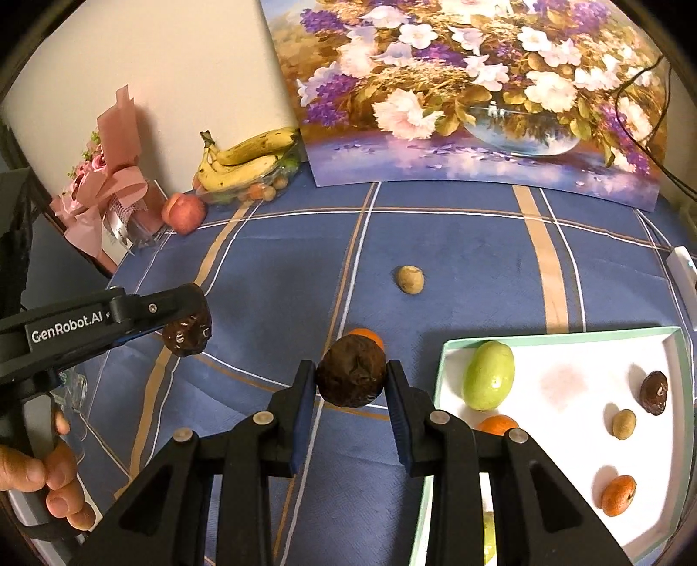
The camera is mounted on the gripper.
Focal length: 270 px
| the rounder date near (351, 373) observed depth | 3.9 in |
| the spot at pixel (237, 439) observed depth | 2.5 in |
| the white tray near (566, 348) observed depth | 6.5 in |
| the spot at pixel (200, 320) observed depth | 5.7 in |
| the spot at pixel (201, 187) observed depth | 16.0 in |
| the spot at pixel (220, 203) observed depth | 17.0 in |
